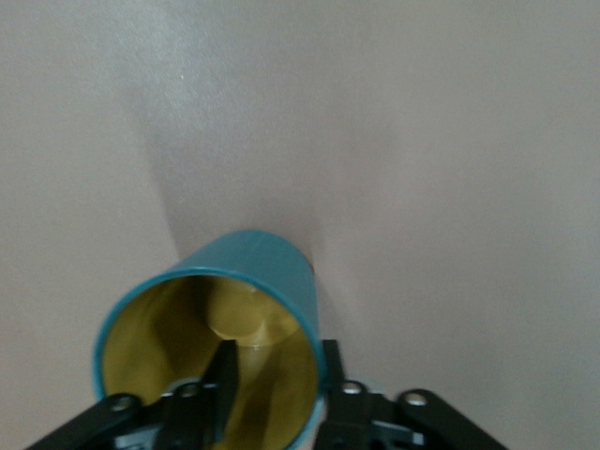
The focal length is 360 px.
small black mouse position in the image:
small black mouse not visible
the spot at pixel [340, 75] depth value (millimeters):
197
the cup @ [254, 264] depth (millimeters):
136
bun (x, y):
no bun in this image
